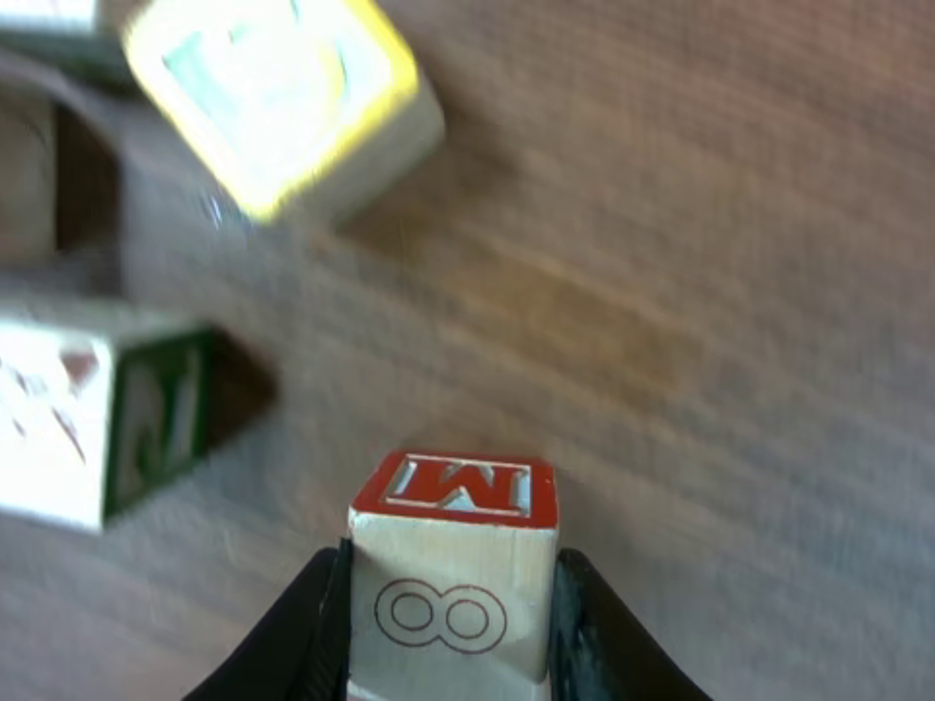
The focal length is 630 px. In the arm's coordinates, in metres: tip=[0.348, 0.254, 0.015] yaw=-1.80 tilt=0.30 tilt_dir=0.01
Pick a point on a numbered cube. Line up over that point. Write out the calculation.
Numbered cube: at (63, 378)
Going straight down, the gripper lands at: (452, 580)
Error right in the picture ≈ -0.056 m
Error up in the picture ≈ 0.030 m
Picture right, in the arm's axes = (cos(yaw), sin(yaw)) = (cos(-1.80), sin(-1.80)) = (-0.227, -0.974)
Picture up, in the arm's axes = (-sin(yaw), cos(yaw)) = (0.974, -0.227)
Move = error right × picture right + error up × picture up = -0.056 × (-0.227, -0.974) + 0.030 × (0.974, -0.227) = (0.042, 0.048) m
New position = tip + move = (0.348, 0.254) + (0.042, 0.048) = (0.390, 0.302) m
Length of the move = √(0.042² + 0.048²) = 0.064 m
Lined up before moving (within 0.02 m)? 0.064 ≥ 0.02, so no
